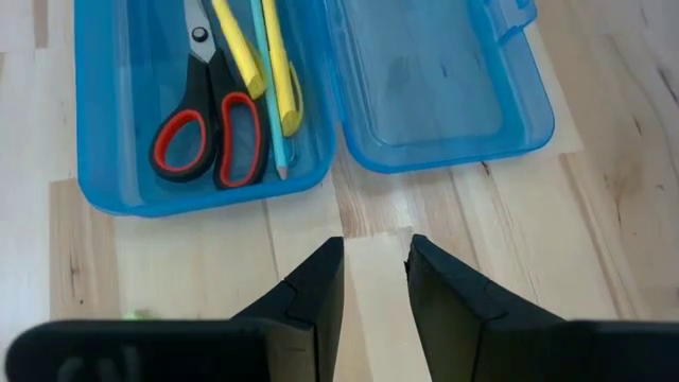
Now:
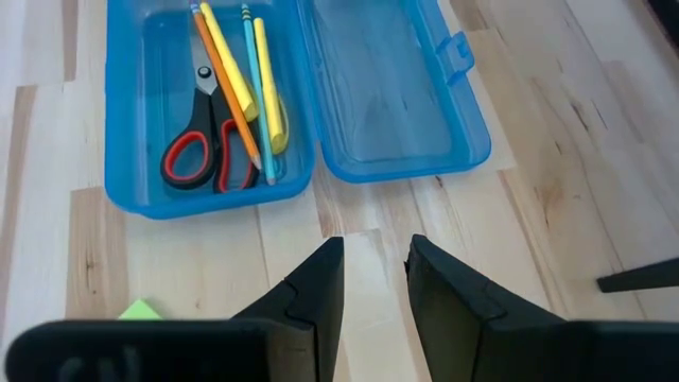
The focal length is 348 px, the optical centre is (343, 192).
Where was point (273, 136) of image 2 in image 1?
[283, 114]
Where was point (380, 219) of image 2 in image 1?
[413, 214]
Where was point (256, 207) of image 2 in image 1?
[264, 201]
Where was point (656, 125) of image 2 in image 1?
out of view
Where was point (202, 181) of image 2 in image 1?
[199, 172]
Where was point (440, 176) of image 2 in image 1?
[487, 162]
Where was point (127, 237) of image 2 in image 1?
[116, 237]
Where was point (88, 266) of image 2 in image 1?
[73, 272]
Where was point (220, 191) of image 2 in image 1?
[221, 183]
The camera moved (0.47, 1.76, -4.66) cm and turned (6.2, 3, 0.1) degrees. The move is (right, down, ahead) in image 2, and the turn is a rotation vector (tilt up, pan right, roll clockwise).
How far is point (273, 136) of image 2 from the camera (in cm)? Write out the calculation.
Same point in image 1: (283, 114)
Lens distortion: small
Without the rotation = (283, 114) rotated by (-6.2, -3, -0.1) degrees = (265, 152)
Parallax in y = 152 - 136 = 16 px
Pixels from centre = 152 - 192 = -40 px
Depth = (focal length * move down - pixels from centre * move ahead) / parallax = (348 * 1.76 - (-40) * (-4.66)) / 16 = (612.48 - 186.4) / 16 = 426.08 / 16 = 26.6 cm
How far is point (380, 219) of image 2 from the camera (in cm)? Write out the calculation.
Same point in image 1: (413, 214)
Lens distortion: small
Without the rotation = (413, 214) rotated by (-6.2, -3, -0.1) degrees = (395, 252)
Parallax in y = 252 - 219 = 33 px
Pixels from centre = 252 - 192 = 60 px
Depth = (focal length * move down - pixels from centre * move ahead) / parallax = (348 * 1.76 - 60 * (-4.66)) / 33 = (612.48 - (-279.6)) / 33 = 892.08 / 33 = 27.0 cm
